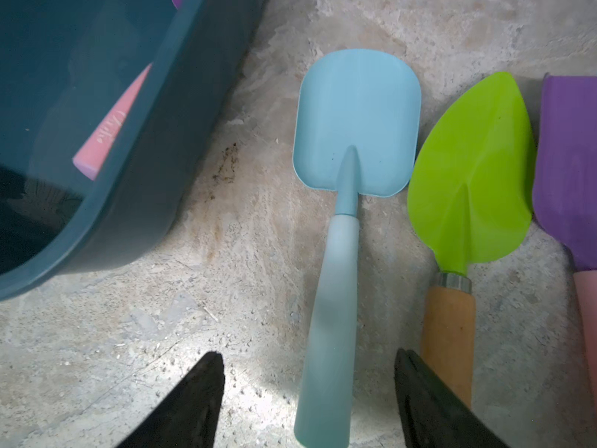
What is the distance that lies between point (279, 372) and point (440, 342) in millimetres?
84

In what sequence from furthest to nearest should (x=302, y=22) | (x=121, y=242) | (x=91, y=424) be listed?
(x=302, y=22), (x=91, y=424), (x=121, y=242)

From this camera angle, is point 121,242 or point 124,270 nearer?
point 121,242

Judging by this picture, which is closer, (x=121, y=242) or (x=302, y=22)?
(x=121, y=242)

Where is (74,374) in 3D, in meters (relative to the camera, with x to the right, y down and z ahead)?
(-0.131, 0.082, 0.149)

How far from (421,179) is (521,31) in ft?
0.409

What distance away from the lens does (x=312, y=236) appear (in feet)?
0.495

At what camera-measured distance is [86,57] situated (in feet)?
0.590

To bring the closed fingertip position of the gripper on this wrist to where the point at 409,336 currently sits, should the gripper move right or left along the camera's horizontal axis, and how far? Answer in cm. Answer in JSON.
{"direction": "right", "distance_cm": 5.9}

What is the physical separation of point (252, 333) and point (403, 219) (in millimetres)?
108

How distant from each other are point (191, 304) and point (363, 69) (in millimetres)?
169

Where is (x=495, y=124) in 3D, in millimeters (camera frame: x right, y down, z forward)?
(114, -54, 143)

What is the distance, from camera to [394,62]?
15.1 centimetres

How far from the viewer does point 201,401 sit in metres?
0.085

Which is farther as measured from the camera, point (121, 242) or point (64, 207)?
point (64, 207)

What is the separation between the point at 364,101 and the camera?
15.6cm

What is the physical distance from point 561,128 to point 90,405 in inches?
11.95

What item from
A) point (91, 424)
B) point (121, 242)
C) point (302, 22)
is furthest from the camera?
point (302, 22)

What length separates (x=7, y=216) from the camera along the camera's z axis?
160mm

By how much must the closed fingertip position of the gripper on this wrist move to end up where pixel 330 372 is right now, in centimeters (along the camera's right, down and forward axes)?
(1.2, 1.3, 1.9)

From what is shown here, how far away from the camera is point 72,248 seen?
8.4cm

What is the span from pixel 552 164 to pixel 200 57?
0.188m

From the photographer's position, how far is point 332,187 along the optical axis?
153 mm

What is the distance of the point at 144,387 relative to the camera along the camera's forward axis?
0.475 ft

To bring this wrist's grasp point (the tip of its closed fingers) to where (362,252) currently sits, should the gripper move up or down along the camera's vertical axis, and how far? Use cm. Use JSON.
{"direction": "up", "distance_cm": 3.5}

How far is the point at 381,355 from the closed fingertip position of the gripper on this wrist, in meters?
0.062

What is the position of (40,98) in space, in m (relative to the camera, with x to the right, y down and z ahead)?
(-0.180, -0.082, 0.177)
